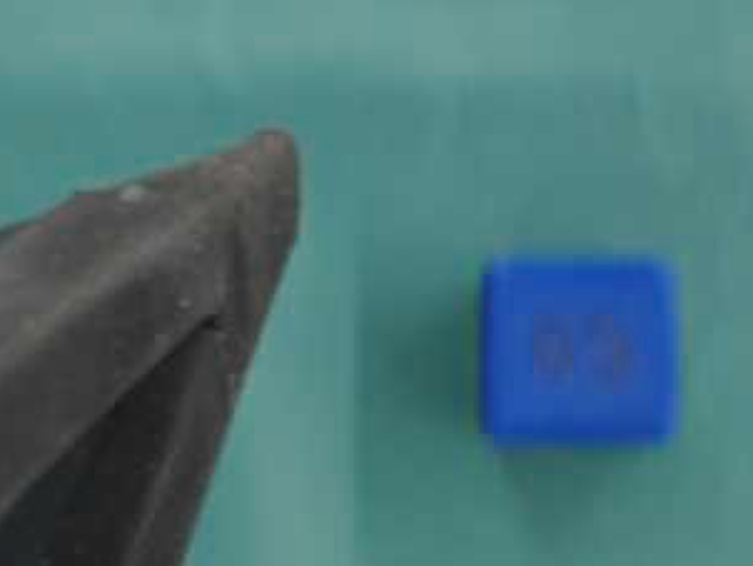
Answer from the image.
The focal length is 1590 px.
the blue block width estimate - 4.0 cm
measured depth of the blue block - 32.0 cm
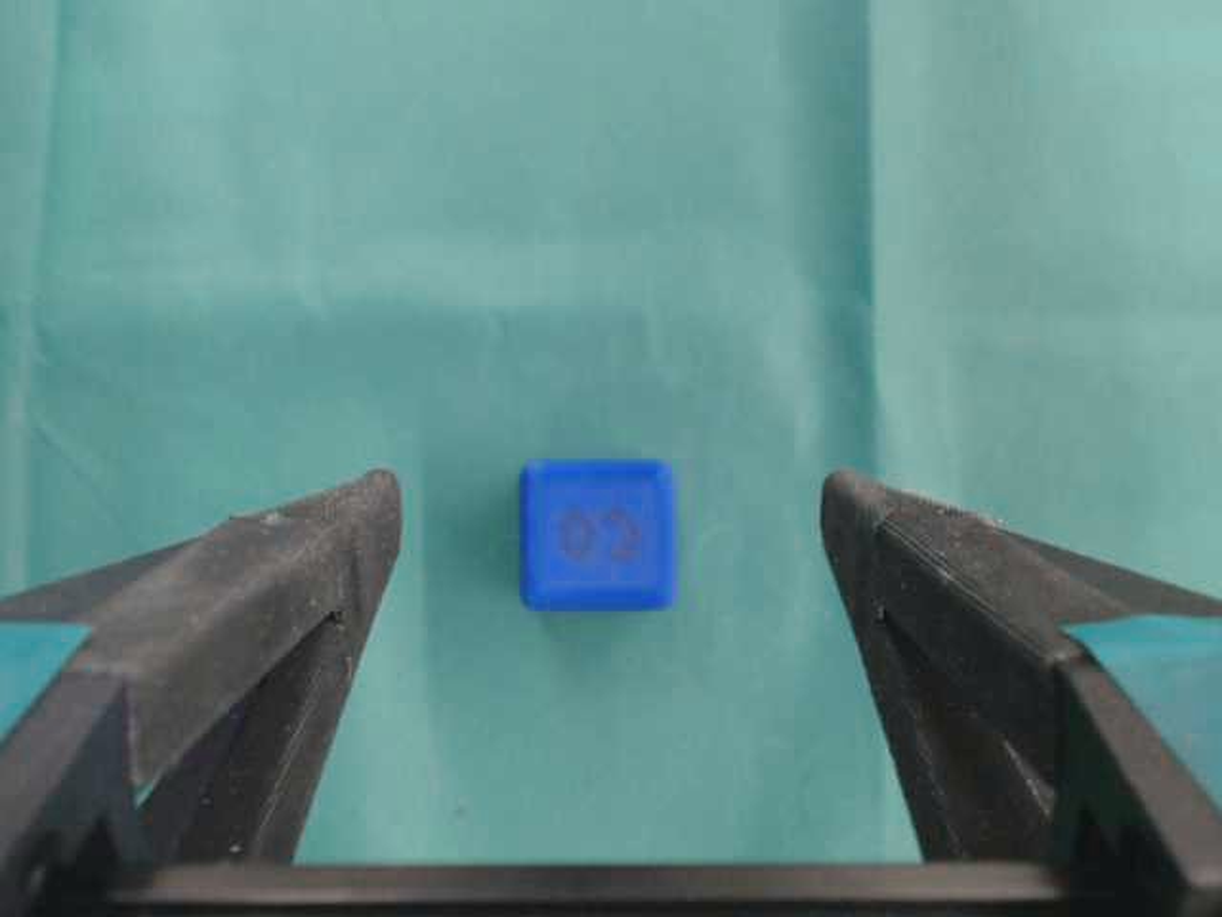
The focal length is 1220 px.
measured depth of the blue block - 30.9 cm
